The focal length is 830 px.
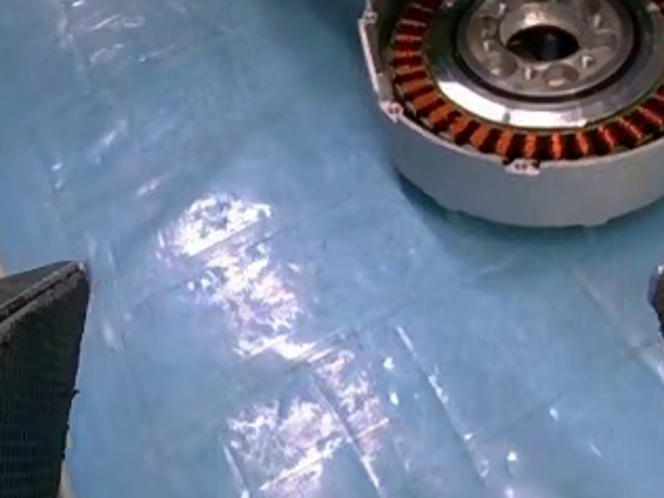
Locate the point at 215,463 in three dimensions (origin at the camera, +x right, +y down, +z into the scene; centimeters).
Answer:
(-2.6, 4.7, 18.3)

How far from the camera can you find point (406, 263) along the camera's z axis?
20.3 centimetres

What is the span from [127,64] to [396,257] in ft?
0.372

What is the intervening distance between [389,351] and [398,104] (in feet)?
0.197

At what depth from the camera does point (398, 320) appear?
7.67 inches

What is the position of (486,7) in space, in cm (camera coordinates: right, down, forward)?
(3.9, -6.1, 20.7)

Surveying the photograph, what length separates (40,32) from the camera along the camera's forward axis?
271 mm

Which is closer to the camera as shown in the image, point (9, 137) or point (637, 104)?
point (637, 104)

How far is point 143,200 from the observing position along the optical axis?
22.5 cm

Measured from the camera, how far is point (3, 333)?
75 millimetres

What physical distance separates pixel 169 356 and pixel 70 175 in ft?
0.227

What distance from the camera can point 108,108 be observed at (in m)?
0.247

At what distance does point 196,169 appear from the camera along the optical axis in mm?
229

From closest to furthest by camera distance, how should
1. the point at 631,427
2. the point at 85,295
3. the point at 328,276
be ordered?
the point at 85,295
the point at 631,427
the point at 328,276

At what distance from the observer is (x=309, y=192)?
219mm

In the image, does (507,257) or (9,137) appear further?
(9,137)

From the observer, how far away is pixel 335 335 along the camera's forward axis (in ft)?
0.642

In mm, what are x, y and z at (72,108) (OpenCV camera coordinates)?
(-80, -43, 249)

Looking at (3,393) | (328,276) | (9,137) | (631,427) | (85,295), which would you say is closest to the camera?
(3,393)

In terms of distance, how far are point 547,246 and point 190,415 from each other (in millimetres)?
92

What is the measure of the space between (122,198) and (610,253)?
0.127m

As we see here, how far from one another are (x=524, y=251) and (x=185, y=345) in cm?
8.4

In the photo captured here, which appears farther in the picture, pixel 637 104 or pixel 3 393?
pixel 637 104
